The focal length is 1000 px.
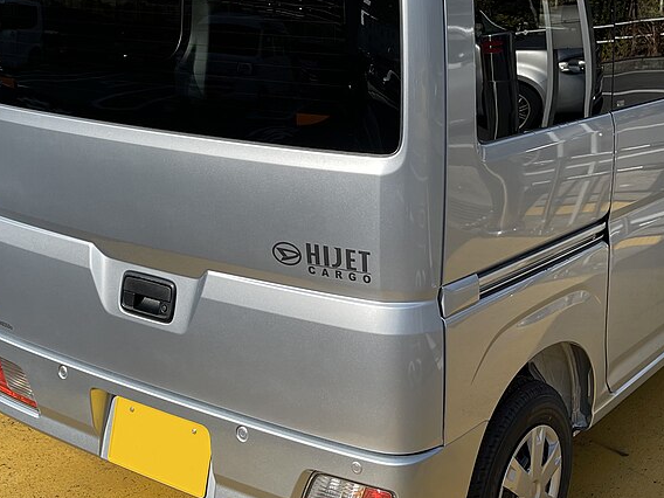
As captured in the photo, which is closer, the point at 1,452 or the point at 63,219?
the point at 63,219

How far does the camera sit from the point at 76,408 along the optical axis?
286 cm

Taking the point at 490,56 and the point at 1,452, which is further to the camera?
the point at 1,452

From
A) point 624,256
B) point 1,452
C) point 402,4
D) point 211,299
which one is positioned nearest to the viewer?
point 402,4

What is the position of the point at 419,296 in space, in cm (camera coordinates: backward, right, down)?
(-221, 19, 10)

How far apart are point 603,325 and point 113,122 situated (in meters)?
1.57

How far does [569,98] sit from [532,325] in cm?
62

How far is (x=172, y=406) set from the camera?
8.57 ft

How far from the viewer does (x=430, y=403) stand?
7.46ft

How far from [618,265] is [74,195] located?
1631mm

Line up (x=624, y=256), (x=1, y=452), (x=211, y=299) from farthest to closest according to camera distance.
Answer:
(x=1, y=452) > (x=624, y=256) > (x=211, y=299)

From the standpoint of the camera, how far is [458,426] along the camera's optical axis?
2398 millimetres

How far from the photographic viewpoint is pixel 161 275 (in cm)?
259

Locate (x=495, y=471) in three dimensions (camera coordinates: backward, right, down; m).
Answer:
(-2.59, 0.42, 0.57)

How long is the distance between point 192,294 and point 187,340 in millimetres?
117

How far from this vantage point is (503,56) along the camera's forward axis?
7.78 feet

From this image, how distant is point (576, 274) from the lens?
9.25ft

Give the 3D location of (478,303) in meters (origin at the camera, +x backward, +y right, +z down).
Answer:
(-2.38, 0.35, 0.13)

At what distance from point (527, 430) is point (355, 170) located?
0.99 m

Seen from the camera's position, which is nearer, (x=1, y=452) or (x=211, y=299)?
(x=211, y=299)

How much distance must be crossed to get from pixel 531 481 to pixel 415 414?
2.38 feet

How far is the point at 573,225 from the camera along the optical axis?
2.76m

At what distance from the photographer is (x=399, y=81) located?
2.11 meters
